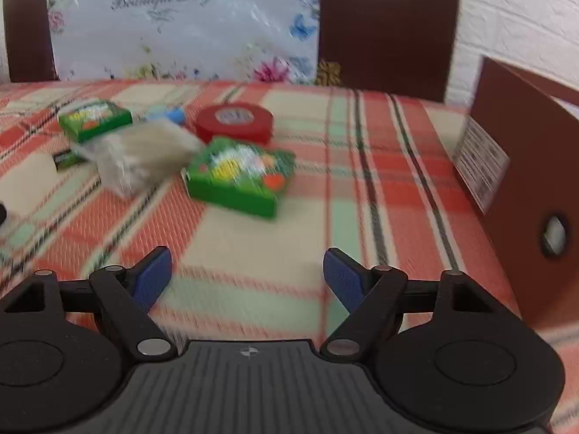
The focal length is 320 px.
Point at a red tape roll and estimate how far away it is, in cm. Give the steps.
Pixel: (236, 121)
Edge pixels: (195, 121), (272, 124)
Span in the image = sqrt((272 - 195)^2 + (124 - 121)^2) = 77 px
Physical span: about 6.6 cm
Depth = focal length * physical span / span in the image = 320 * 6.6 / 77 = 27.4 cm
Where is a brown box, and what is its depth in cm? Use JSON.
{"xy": [524, 154], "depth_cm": 13.5}
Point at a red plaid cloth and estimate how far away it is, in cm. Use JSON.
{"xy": [374, 189], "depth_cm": 21.4}
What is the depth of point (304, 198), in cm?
20.8
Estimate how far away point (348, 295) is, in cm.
10.4
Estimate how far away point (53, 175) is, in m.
0.22
